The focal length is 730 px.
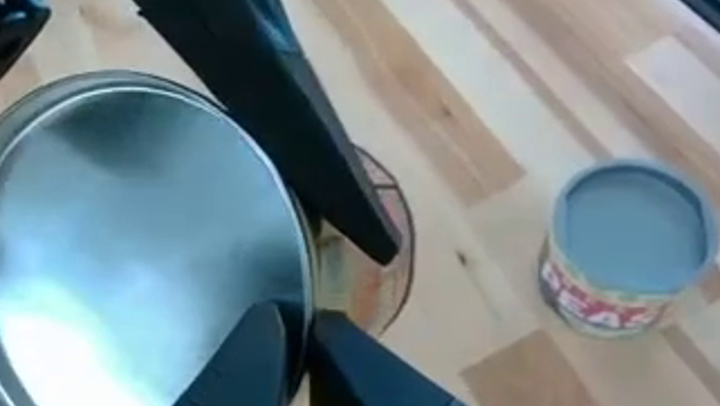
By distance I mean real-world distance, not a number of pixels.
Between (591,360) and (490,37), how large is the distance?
202 millimetres

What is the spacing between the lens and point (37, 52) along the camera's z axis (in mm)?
473

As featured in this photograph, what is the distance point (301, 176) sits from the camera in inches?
4.26

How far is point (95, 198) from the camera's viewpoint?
118mm

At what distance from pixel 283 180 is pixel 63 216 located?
40 mm

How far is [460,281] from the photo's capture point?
1.255 ft

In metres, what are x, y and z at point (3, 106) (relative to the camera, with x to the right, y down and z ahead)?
(-0.236, -0.065, 0.452)

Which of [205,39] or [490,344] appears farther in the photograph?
[490,344]

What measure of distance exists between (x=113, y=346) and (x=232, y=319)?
2.3cm

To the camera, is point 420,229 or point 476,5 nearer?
point 420,229

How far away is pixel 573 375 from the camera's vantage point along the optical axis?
1.172 feet

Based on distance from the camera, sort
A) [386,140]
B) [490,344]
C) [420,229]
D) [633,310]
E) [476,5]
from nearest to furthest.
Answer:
[633,310] < [490,344] < [420,229] < [386,140] < [476,5]

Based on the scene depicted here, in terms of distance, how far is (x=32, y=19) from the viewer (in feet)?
0.480

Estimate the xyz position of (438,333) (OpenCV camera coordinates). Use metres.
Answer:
(0.037, 0.064, 0.369)

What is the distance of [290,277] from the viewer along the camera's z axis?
0.366 feet

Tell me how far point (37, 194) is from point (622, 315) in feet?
0.925

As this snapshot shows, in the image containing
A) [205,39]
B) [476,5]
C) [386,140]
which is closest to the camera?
[205,39]

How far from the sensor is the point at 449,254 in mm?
390

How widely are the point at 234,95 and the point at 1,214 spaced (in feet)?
0.161

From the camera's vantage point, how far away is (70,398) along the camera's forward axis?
12.0 cm

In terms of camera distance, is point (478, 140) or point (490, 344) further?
point (478, 140)

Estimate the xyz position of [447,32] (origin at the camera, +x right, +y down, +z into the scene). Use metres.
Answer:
(0.051, -0.104, 0.464)
